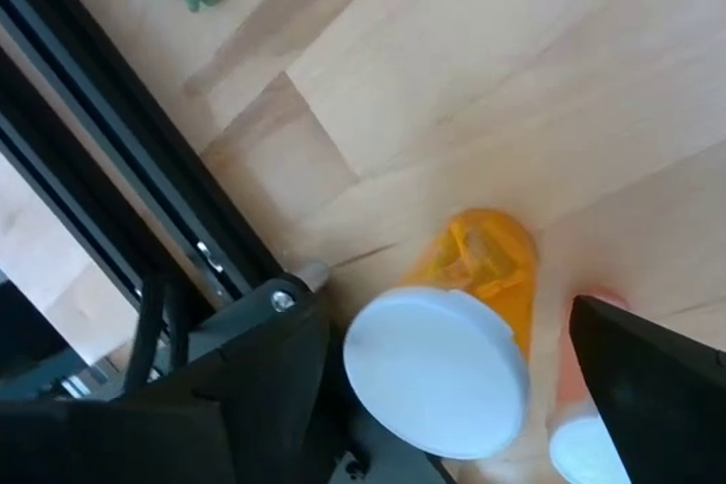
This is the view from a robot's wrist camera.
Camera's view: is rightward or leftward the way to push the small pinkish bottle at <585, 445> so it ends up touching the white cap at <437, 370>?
Leftward
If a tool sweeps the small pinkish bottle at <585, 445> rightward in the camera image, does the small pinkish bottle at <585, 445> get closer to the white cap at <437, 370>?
No
